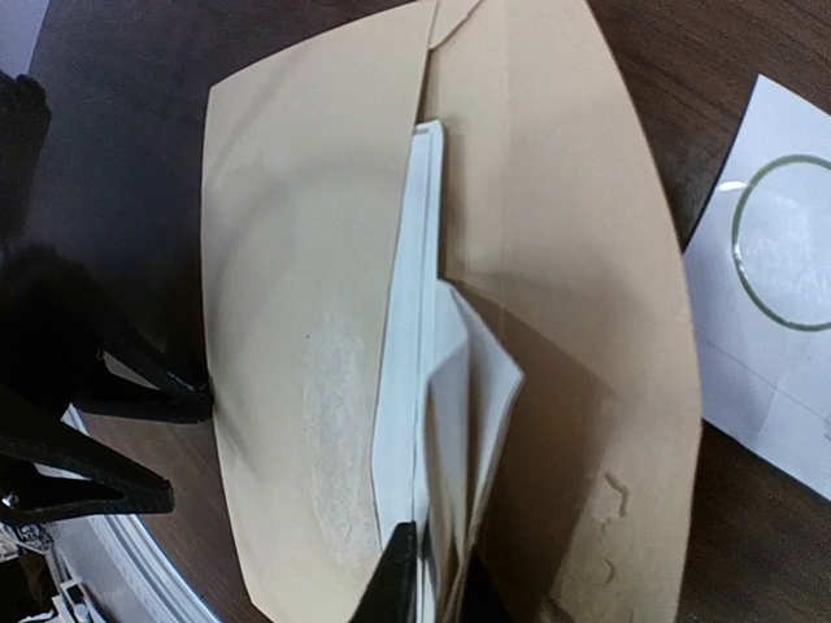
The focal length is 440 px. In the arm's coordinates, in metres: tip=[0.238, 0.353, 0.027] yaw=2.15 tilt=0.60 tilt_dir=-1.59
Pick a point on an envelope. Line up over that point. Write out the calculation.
Envelope: pixel (561, 252)
Where the gripper would land: (428, 544)
Offset right in the picture ~ 0.025 m
Offset up in the picture ~ 0.065 m
Picture right, in the arm's axes = (cos(yaw), sin(yaw)) = (cos(2.15), sin(2.15)) = (-0.547, 0.837)
Picture up, in the arm's axes = (-sin(yaw), cos(yaw)) = (-0.837, -0.547)
Move = offset right * picture right + offset up * picture up = 0.025 * (-0.547, 0.837) + 0.065 * (-0.837, -0.547) = (-0.068, -0.015) m
Target = tip + move = (0.238, 0.353) + (-0.068, -0.015) = (0.170, 0.338) m
Length of the move = sqrt((-0.068)**2 + (-0.015)**2) = 0.070 m
Lined up before the move (within 0.02 m)? 0.070 >= 0.02, so no
